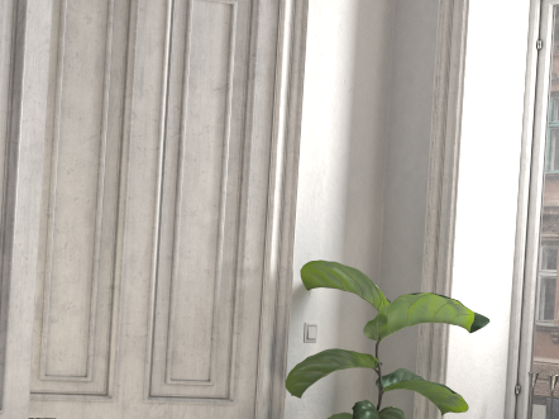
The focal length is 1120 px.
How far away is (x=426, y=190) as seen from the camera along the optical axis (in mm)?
4794

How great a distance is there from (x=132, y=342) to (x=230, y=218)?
2.04 feet

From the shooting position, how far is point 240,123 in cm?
439

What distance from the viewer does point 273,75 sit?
175 inches

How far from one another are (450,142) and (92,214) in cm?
154

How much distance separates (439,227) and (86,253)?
4.92 ft

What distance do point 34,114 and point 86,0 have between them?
0.73m

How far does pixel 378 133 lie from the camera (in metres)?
4.92

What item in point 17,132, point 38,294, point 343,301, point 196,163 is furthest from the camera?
point 343,301

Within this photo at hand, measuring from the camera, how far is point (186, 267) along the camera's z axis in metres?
4.27

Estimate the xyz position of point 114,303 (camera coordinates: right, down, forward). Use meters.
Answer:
(-0.61, 0.35, 4.13)

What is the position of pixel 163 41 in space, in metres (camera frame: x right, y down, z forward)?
(-0.44, -0.63, 4.25)

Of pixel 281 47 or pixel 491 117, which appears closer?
pixel 281 47

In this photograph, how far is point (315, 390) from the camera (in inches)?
181

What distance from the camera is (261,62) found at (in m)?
4.42

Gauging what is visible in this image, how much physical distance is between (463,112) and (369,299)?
913mm

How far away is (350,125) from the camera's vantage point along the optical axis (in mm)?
4776

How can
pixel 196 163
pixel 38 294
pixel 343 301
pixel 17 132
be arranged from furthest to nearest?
pixel 343 301 > pixel 196 163 > pixel 38 294 > pixel 17 132

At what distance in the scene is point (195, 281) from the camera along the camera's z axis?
428 centimetres

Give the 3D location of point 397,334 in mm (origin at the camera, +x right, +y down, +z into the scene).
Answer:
(495, 531, 4813)

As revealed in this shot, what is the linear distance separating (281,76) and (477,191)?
0.99m

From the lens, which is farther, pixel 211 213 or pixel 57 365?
pixel 211 213

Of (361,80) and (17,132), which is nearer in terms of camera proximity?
(17,132)
